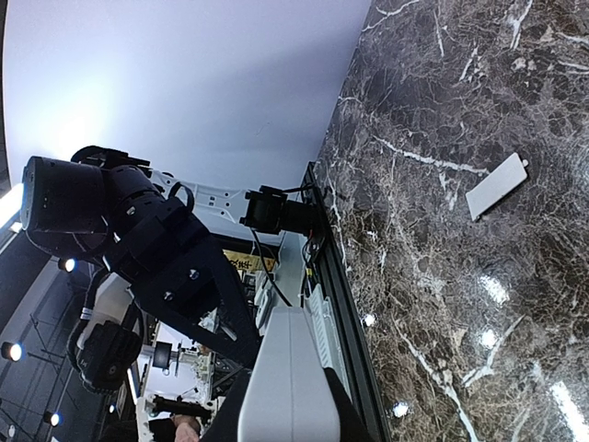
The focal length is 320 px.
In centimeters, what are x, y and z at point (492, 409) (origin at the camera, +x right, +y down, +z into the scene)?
(14.0, 12.7, 15.5)

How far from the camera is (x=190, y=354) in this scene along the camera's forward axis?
3.045 meters

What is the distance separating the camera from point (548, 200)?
0.508ft

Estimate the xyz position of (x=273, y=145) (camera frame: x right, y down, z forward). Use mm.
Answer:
(-30, -186, 763)

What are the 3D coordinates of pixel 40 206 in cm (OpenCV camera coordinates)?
(-17.1, -1.0, 17.4)

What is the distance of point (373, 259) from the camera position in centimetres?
38.1

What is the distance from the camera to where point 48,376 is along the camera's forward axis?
3189 millimetres

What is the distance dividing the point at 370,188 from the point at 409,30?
0.242m

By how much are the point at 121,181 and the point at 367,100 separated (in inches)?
16.28

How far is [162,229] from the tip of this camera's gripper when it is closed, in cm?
12.9

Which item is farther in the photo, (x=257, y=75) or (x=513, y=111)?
(x=257, y=75)

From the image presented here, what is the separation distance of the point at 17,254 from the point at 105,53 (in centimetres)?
345.3

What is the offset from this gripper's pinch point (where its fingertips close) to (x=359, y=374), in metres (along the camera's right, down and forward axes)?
(0.088, 0.131, 0.249)

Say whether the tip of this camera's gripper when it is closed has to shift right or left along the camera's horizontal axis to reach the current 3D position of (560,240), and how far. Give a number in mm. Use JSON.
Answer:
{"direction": "right", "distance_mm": 167}

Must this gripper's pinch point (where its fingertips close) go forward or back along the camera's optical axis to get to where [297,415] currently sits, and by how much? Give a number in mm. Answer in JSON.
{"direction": "back", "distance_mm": 32}

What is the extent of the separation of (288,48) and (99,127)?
0.513m

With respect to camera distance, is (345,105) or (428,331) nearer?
(428,331)

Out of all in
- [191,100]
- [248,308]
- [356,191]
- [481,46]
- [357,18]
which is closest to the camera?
[248,308]

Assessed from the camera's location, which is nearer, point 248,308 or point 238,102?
point 248,308

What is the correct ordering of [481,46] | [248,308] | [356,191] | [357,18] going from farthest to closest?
[357,18] → [356,191] → [481,46] → [248,308]

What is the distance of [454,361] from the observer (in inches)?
8.15

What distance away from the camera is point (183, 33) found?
0.602m

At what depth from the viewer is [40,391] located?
9.609 feet

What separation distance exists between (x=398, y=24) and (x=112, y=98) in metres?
0.660

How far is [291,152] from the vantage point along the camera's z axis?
77.4 cm

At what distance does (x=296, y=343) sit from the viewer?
0.104 meters

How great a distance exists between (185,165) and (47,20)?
22.11 inches
